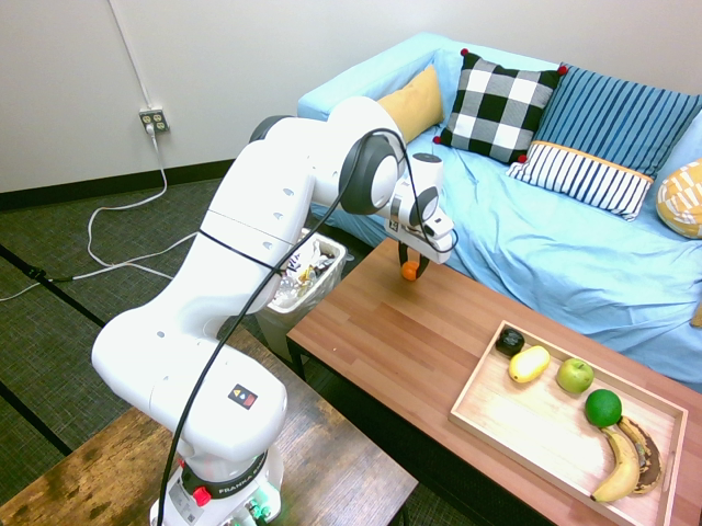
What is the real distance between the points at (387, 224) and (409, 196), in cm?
24.9
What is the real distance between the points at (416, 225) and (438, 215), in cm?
12.6
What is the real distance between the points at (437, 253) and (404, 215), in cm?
17.9
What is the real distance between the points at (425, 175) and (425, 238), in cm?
18.7
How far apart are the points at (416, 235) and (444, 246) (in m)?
0.087
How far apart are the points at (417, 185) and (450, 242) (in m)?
0.197
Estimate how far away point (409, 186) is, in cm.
93.8
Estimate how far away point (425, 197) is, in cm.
92.6
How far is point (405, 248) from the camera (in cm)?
117.0
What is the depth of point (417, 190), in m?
0.930
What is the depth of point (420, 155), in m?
0.986
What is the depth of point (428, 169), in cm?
95.6
